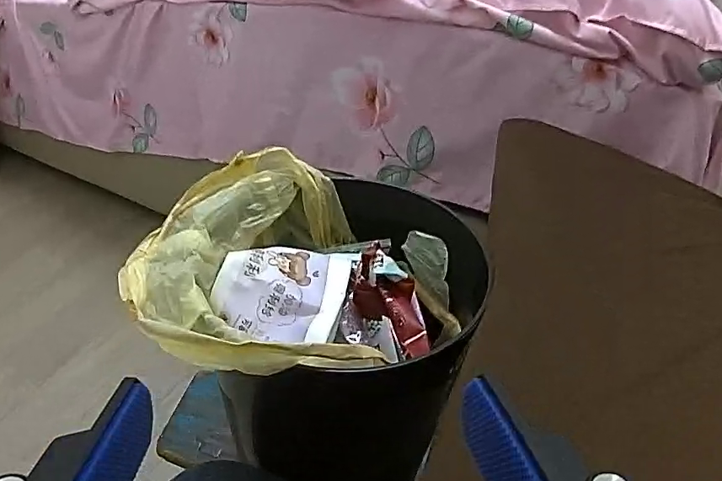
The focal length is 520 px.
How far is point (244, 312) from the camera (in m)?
0.335
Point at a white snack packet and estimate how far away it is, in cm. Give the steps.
Pixel: (279, 300)
Edges: (212, 289), (344, 301)
Span in the image = √((344 - 212)² + (301 - 289)²) = 133 px
Actual span ≈ 8.7 cm
Depth = focal length × actual span / span in the image = 520 × 8.7 / 133 = 34.0 cm
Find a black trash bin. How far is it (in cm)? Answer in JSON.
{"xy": [352, 419], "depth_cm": 31.0}
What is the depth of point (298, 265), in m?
0.367
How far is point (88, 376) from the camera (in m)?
0.879
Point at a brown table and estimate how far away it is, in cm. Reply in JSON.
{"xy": [646, 327], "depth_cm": 28.2}
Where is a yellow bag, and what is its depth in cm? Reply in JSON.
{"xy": [174, 275], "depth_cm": 33.4}
